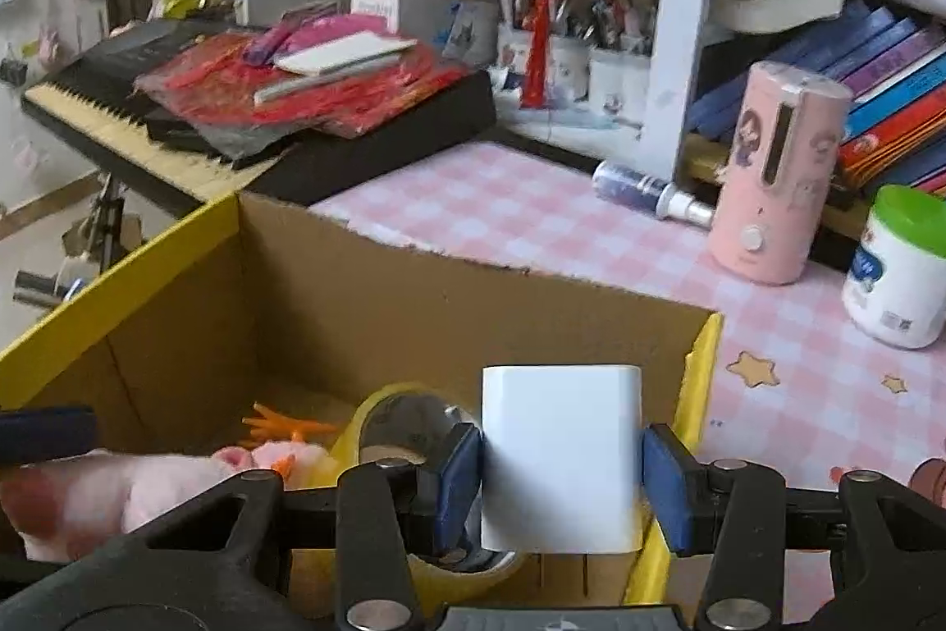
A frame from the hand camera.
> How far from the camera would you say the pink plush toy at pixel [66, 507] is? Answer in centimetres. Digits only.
14.0
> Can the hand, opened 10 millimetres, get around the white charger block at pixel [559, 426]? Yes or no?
No.
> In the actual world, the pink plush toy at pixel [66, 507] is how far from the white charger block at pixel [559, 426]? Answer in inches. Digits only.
6.4
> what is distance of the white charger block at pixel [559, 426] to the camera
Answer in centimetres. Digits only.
13.3
